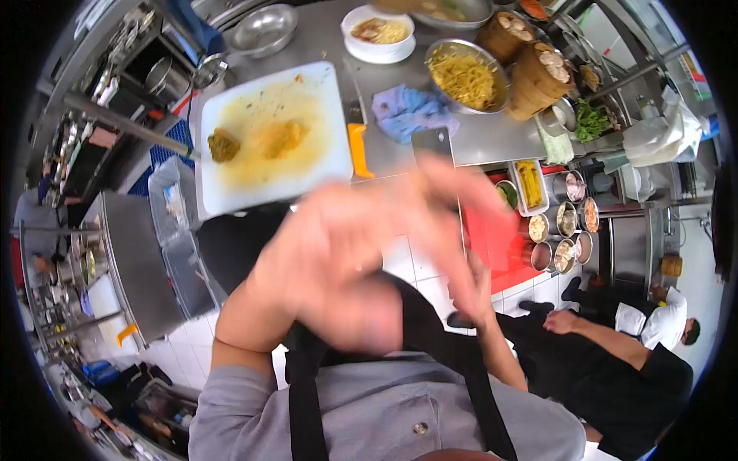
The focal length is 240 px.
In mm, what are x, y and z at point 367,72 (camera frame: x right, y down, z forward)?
(-14, -393, 545)

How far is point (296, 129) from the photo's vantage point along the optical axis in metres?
0.495

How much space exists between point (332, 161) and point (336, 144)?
0.130ft

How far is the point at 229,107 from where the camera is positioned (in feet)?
1.622

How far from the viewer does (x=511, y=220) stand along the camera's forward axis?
86.1 centimetres

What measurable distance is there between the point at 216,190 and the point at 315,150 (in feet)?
0.880

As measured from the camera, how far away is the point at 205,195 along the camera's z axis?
491mm

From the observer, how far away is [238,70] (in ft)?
1.740

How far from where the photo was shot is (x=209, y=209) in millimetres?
490

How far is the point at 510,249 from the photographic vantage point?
2.869 ft

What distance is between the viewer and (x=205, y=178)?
0.489 meters

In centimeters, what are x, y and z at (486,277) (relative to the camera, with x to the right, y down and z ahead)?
(19.4, 9.8, 36.1)

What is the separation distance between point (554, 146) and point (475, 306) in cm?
57.9

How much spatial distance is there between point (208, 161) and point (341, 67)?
43.0 centimetres

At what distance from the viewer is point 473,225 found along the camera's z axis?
0.864 metres

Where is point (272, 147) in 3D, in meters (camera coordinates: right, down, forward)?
(-0.229, -0.166, 0.492)
